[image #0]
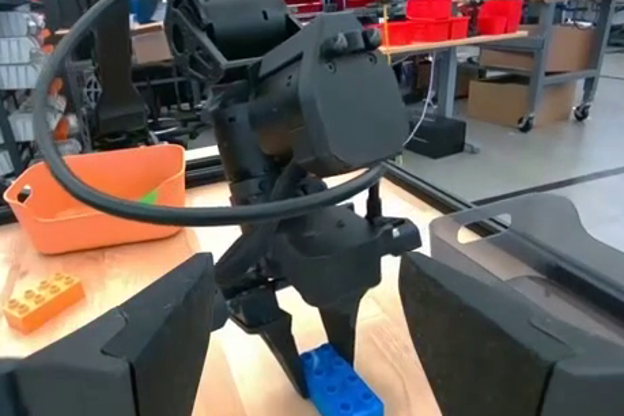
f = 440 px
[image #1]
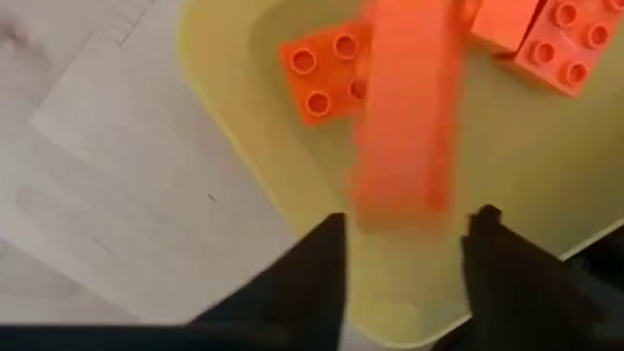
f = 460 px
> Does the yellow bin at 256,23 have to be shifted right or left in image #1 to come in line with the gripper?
Right.
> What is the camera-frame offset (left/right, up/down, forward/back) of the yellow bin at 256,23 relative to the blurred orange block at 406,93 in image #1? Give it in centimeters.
5.4 cm to the left, 3.5 cm up, 5.5 cm forward.
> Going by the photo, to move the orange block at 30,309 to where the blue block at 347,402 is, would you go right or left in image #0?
Right.
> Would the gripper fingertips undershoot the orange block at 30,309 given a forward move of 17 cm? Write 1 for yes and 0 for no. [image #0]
1
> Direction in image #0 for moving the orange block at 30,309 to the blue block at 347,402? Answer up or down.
Down.
